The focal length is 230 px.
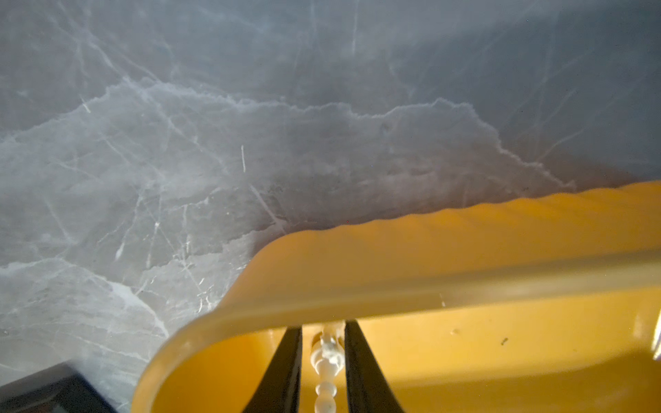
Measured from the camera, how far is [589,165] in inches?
4.08

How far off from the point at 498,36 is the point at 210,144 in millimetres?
126

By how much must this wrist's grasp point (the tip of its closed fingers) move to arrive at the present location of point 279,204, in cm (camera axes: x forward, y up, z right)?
(1.9, 4.8, -2.1)

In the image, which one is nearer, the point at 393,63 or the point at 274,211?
the point at 393,63

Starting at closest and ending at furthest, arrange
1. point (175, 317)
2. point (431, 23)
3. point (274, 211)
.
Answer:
point (431, 23) → point (274, 211) → point (175, 317)

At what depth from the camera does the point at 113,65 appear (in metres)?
0.10

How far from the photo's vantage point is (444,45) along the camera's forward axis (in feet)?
0.30

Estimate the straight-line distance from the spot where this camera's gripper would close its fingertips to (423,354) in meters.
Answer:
0.08

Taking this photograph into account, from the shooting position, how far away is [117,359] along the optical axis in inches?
5.85

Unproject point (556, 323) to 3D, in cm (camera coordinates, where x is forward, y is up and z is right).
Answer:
(12.6, -6.2, 12.7)

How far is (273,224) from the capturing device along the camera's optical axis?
0.383 feet

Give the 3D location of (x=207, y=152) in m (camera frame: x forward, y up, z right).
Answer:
(0.107, 0.020, -0.053)

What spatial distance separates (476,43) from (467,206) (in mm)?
64

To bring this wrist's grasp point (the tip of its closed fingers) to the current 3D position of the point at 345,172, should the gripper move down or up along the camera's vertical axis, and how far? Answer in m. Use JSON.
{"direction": "up", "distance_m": 0.062}

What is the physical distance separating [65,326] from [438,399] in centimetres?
23.3

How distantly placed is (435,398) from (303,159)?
157 millimetres

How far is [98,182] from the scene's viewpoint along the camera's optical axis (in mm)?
113

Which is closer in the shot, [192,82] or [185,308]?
[192,82]

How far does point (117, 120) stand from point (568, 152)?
0.658ft

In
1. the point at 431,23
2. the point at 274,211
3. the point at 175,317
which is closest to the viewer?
the point at 431,23

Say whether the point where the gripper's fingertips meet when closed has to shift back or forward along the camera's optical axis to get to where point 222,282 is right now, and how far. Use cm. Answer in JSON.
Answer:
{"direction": "forward", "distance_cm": 3.4}

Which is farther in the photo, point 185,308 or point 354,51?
point 185,308

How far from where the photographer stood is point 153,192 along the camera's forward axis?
4.47 inches

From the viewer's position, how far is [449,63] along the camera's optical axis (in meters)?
0.09

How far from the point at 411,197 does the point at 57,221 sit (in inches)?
7.08

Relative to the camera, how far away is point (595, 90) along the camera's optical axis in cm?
9.5

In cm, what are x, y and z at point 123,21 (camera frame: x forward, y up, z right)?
(9.2, 6.6, -7.9)
